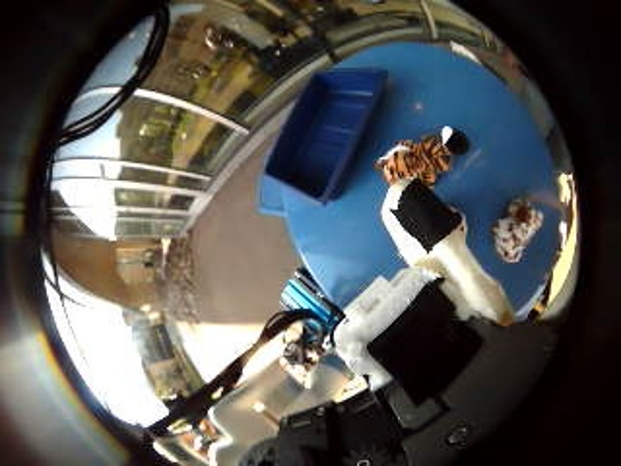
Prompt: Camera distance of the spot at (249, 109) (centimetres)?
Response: It's roughly 135.8 cm from the lens.

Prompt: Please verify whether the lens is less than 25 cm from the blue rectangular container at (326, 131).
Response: No

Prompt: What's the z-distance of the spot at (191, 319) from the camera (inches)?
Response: Looks like 141.9 in.

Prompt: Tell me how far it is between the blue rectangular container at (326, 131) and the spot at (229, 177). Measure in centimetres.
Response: Around 237.1 cm, point to point.

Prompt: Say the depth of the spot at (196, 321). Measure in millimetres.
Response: It's roughly 3447 mm from the lens.

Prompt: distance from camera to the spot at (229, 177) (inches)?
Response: I'd estimate 88.1 in.

